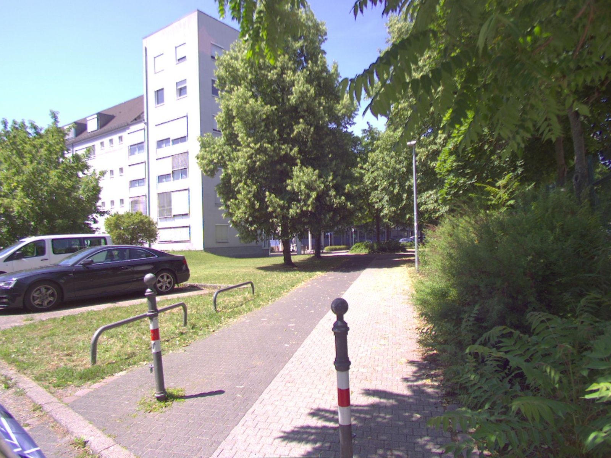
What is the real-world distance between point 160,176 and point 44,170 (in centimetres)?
1388

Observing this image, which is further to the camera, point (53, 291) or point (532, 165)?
point (532, 165)

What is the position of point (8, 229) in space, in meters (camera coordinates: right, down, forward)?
(-15.78, 0.05, 20.14)

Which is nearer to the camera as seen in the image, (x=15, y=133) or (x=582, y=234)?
(x=582, y=234)

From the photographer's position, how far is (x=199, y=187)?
31328 mm

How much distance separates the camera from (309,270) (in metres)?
17.4

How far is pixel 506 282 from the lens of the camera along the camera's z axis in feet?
11.1

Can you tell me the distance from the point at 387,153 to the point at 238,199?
7074mm

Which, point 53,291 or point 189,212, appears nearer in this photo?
point 53,291

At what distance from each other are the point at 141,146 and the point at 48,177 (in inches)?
647

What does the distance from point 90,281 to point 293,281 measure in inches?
232

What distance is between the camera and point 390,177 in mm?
16057

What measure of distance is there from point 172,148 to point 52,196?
14535 millimetres

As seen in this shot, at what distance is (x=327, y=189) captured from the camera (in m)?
16.7

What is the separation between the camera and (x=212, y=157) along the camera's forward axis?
56.9 ft

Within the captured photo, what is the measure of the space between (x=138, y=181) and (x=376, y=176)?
29152mm

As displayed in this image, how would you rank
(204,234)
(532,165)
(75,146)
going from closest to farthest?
(532,165) → (204,234) → (75,146)

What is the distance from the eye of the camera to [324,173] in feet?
55.3

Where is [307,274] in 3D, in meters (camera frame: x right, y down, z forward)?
(0.06, 1.76, 15.29)

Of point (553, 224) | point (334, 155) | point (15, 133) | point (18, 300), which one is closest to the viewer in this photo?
point (553, 224)

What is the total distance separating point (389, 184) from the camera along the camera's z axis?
1574cm

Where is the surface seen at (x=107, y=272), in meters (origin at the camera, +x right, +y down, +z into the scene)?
(-4.71, 1.00, 9.04)

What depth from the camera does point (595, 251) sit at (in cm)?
346
